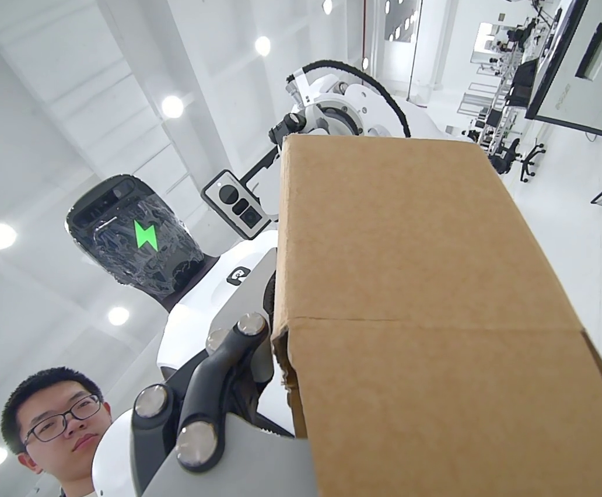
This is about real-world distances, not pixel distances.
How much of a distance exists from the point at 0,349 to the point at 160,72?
3.52m

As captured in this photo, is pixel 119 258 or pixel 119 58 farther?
pixel 119 58

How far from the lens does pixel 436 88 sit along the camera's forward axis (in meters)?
6.46

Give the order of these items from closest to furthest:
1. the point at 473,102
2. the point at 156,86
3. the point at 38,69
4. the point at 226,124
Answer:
the point at 38,69 → the point at 156,86 → the point at 226,124 → the point at 473,102

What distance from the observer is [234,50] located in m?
4.08

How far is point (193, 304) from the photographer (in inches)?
15.45

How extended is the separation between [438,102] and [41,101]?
7.27 meters

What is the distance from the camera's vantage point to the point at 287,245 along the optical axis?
7.7cm

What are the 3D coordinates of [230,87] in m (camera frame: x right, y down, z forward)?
(-1.098, -2.391, 4.189)

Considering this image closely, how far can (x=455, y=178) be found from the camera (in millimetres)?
93

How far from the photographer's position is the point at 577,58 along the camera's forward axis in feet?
1.82

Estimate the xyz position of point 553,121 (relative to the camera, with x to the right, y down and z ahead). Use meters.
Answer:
(0.654, -0.332, 0.678)

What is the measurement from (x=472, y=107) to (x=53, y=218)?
7850 mm

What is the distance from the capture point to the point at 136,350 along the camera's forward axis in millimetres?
4053

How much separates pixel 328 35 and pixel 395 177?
696.0 cm

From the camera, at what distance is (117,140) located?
3.06 m

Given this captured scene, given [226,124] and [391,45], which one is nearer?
[226,124]

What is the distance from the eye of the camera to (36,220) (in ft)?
8.86

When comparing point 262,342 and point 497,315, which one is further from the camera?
point 262,342

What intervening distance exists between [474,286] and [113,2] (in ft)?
13.98

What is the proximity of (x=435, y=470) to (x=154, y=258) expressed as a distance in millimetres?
486

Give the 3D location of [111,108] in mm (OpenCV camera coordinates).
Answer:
(-2010, -1457, 2917)

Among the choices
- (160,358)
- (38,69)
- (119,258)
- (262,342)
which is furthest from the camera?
(38,69)
